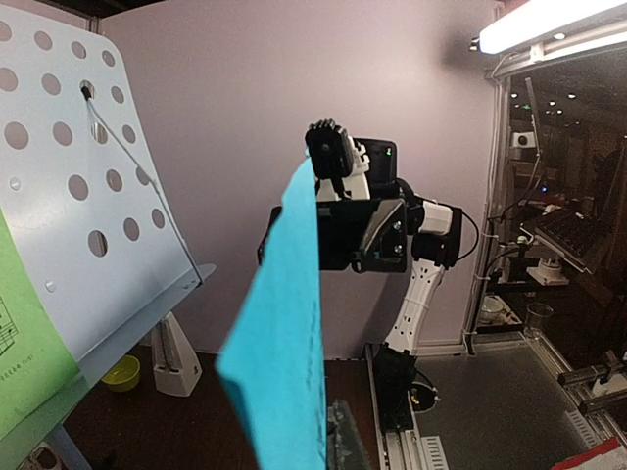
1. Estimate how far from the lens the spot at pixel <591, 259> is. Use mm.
547 millimeters
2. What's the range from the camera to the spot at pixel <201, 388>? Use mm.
710 millimeters
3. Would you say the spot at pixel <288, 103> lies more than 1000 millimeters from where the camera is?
No
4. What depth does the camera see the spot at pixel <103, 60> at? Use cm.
23.1 centimeters
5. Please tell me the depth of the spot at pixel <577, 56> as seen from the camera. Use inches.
13.2 inches
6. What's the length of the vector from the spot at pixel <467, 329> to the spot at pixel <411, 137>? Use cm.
54.4 centimeters
